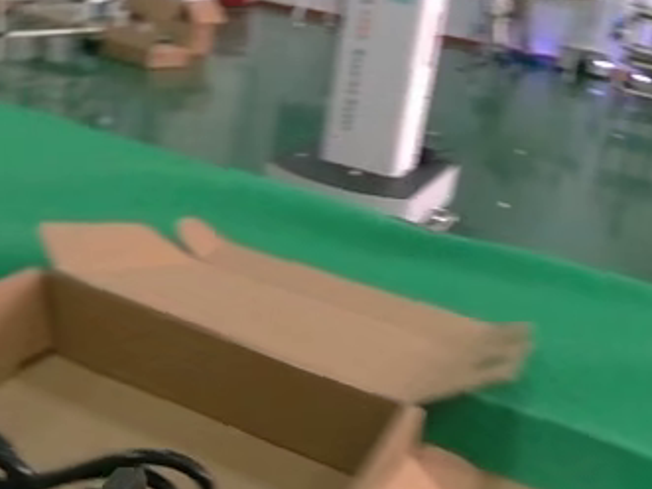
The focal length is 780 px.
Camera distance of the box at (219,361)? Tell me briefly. The camera sees the box at (219,361) at a depth of 43.7cm.
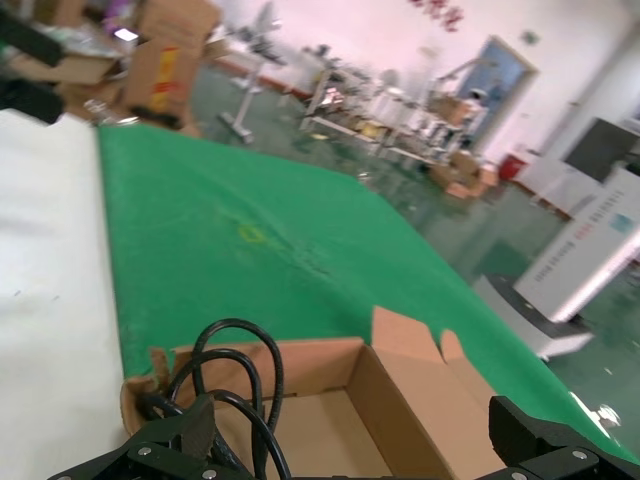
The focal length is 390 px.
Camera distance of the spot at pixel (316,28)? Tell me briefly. The camera sees the spot at pixel (316,28) at a depth of 450.2cm.
